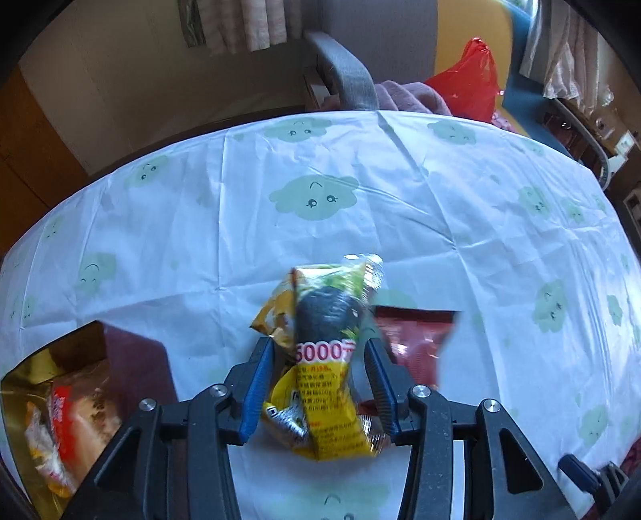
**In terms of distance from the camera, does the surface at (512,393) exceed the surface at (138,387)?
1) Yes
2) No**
1

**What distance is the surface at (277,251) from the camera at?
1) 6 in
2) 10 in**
1

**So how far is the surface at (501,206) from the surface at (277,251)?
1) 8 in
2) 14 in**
1

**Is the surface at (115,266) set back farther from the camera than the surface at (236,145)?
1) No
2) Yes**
1

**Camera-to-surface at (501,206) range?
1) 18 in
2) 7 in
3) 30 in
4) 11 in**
2

